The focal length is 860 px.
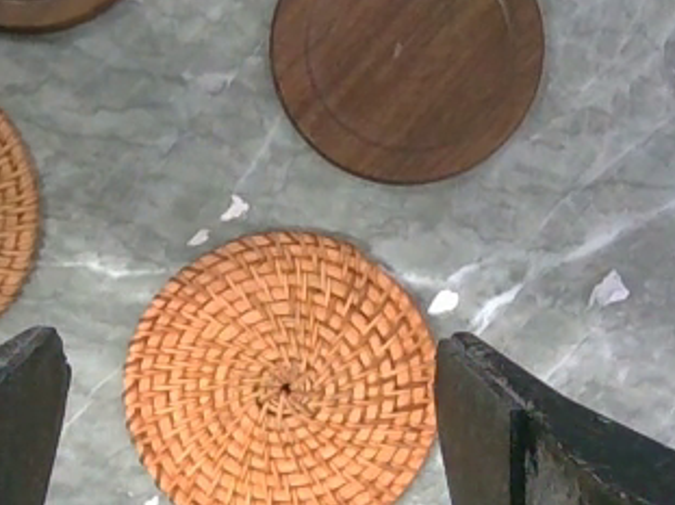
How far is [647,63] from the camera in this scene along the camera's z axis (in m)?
0.29

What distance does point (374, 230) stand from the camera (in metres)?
0.29

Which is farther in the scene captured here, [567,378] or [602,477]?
[567,378]

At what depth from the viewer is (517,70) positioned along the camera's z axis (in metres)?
0.28

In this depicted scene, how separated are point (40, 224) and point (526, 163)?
16.6 cm

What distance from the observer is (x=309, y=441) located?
290 mm

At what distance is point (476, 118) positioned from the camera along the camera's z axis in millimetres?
285

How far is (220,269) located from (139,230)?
0.102 ft

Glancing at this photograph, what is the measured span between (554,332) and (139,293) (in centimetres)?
14.2

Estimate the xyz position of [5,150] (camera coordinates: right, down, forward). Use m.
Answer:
(-0.111, -0.034, 0.279)

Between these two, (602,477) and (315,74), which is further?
(315,74)

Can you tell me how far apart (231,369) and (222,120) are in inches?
3.32

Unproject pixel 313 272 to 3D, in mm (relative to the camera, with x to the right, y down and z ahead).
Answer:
(-8, 6, 286)

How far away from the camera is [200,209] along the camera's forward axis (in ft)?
0.94

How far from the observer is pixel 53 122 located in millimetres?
284

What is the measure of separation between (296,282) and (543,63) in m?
0.11

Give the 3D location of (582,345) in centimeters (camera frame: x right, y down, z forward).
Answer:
(8.3, 3.2, 29.7)

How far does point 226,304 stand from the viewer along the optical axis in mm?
286

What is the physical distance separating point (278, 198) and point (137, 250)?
51 mm

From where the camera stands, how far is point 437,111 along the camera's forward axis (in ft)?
0.93
